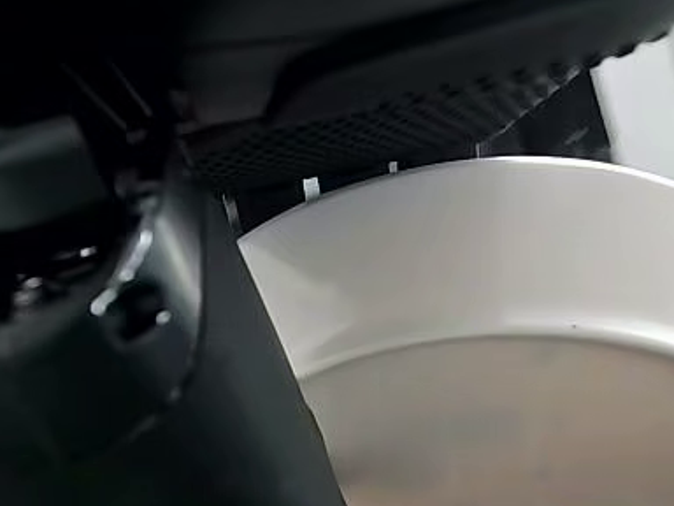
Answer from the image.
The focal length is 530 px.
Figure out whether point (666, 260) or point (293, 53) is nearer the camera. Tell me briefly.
Closer: point (293, 53)
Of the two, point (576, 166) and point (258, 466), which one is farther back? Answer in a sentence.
Point (576, 166) is further.
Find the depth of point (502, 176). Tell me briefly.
12.1cm, roughly.
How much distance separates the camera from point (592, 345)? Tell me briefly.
Depth: 11.8cm.
